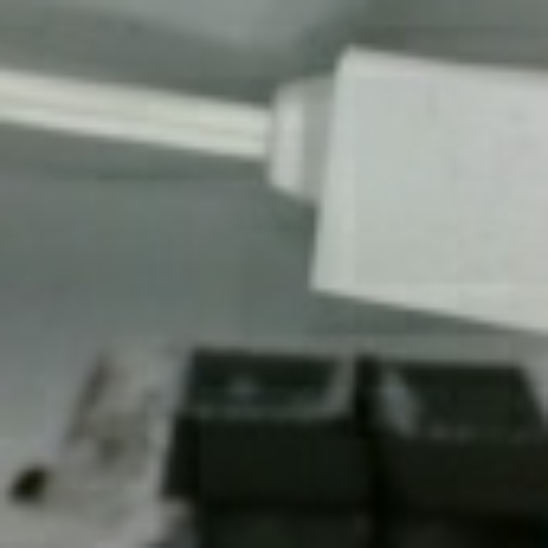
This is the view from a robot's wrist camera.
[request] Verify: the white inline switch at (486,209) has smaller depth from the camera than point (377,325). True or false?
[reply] true
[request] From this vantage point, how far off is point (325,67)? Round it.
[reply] about 13 cm
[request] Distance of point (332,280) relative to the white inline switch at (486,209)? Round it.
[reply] about 2 cm
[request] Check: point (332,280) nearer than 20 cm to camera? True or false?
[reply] true
